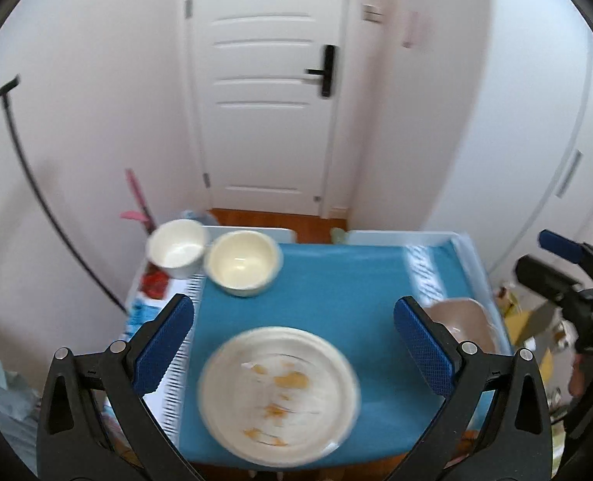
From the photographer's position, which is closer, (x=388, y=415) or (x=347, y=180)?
(x=388, y=415)

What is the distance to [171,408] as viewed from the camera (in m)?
0.234

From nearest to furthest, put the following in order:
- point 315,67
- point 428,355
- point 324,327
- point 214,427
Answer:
point 428,355 < point 214,427 < point 324,327 < point 315,67

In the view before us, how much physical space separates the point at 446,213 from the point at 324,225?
1.073 m

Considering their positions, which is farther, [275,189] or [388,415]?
[275,189]

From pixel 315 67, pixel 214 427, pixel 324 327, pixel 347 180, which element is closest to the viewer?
pixel 214 427

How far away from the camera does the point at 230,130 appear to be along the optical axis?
1.115 m

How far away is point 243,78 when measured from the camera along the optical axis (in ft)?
2.943

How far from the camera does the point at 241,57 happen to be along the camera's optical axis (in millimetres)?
810

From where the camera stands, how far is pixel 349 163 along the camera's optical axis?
48.22 inches

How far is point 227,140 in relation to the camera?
3.804 ft

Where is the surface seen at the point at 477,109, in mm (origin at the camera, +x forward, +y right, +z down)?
(317, 370, -263)

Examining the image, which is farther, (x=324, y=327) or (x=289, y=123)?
(x=289, y=123)

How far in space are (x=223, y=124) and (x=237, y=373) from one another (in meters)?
1.171

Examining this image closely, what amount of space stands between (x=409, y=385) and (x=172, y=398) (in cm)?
34.4

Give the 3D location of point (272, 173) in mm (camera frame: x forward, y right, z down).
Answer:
(1313, -134, -382)

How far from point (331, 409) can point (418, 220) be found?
56.0 cm

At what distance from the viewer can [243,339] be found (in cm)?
28.1

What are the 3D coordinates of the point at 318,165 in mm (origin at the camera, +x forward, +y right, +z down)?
(1252, 124, -414)

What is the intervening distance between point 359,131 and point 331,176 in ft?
1.035

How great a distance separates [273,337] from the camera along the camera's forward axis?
0.945 feet

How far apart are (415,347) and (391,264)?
1.230 feet

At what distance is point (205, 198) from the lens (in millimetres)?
1467
